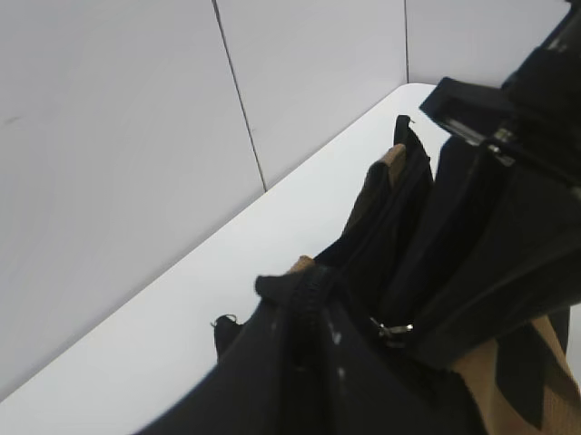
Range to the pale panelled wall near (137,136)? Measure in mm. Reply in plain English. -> From the viewpoint of this photo, the pale panelled wall near (137,136) is 451 millimeters away.
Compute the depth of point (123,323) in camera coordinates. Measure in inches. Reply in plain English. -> In camera coordinates, point (123,323) has a depth of 18.4 inches.
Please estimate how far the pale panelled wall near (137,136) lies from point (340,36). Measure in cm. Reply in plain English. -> The distance from the pale panelled wall near (137,136) to point (340,36) is 33.9 centimeters.
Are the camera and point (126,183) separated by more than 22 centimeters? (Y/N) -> Y.
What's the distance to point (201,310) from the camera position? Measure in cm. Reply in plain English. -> The depth of point (201,310) is 45.3 centimeters.
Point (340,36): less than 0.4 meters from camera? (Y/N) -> N.
